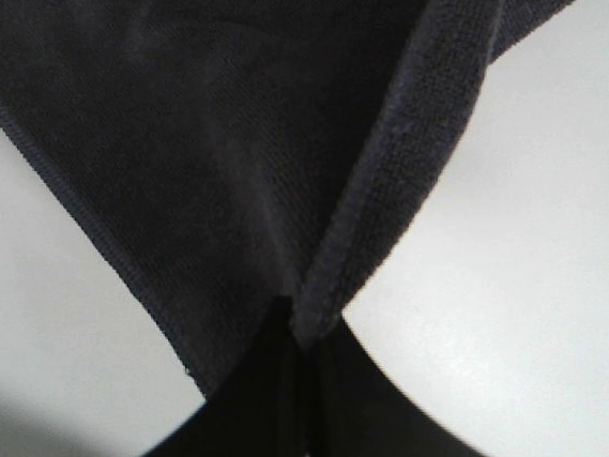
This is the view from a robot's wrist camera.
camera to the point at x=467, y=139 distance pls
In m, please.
Somewhere near 0.221 m.
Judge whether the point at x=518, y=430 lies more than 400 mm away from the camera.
no
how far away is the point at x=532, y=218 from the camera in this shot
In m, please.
Around 0.232 m.
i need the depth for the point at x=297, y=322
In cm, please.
Roughly 10.3 cm from the viewpoint.
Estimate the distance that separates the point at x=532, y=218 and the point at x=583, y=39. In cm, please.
Close to 7.7 cm.
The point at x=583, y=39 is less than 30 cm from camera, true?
yes
